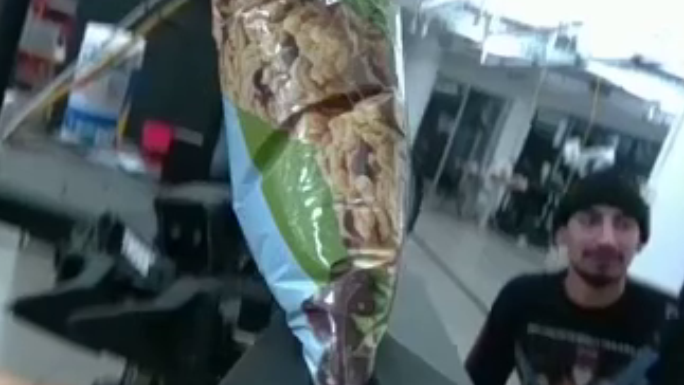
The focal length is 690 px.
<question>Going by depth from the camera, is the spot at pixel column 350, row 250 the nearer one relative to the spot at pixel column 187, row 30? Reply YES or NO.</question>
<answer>YES</answer>
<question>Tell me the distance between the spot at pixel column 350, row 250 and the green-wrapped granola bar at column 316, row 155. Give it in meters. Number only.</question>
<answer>0.014</answer>
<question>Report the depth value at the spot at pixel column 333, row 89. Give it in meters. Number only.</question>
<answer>0.095</answer>
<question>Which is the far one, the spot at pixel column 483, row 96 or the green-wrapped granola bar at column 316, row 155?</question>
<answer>spot at pixel column 483, row 96</answer>
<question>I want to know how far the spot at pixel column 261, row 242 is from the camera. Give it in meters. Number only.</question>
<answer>0.093</answer>
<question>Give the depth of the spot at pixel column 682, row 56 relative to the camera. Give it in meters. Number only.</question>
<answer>4.306</answer>
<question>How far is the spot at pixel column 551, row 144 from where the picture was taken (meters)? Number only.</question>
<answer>4.476</answer>
